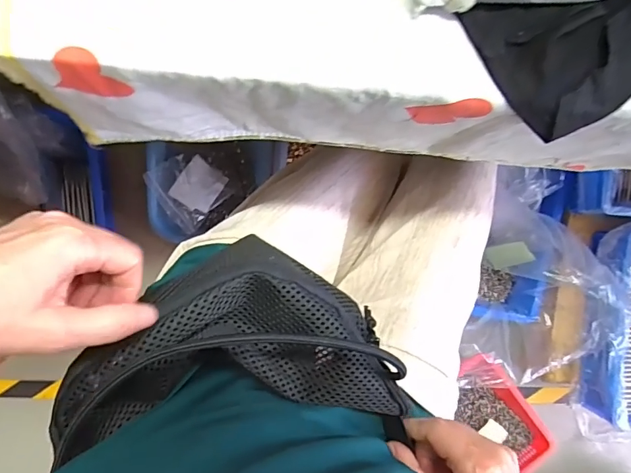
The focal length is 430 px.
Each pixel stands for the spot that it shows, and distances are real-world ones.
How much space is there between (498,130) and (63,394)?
323 millimetres

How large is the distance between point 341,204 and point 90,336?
13.33 inches

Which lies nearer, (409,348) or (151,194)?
(409,348)

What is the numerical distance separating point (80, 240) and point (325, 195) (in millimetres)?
312

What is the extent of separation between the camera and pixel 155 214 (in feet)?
2.853

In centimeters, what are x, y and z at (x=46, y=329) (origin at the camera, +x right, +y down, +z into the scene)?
(-12.4, 4.3, 19.2)

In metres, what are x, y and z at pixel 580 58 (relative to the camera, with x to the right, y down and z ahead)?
(0.148, -0.099, 0.262)

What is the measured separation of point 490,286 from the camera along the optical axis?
3.392 feet

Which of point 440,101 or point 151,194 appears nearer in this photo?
point 440,101

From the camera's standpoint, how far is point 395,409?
277 mm

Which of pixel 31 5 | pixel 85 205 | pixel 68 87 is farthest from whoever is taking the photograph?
pixel 85 205

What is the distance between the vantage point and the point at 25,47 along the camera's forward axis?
0.227m

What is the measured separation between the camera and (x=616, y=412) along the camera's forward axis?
893 millimetres

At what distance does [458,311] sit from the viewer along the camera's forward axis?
1.573 feet

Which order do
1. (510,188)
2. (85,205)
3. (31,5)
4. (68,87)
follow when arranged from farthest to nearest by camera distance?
1. (510,188)
2. (85,205)
3. (68,87)
4. (31,5)

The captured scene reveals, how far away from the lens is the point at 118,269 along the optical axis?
0.732ft

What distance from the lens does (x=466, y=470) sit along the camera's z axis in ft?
0.829

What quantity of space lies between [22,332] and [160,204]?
2.343 ft

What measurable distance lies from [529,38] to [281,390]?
24.6 centimetres

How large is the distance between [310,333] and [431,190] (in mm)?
293

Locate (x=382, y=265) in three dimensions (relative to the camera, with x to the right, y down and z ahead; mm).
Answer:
(73, 33, 487)

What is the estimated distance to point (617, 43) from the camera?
0.264 m

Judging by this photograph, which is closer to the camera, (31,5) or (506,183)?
(31,5)
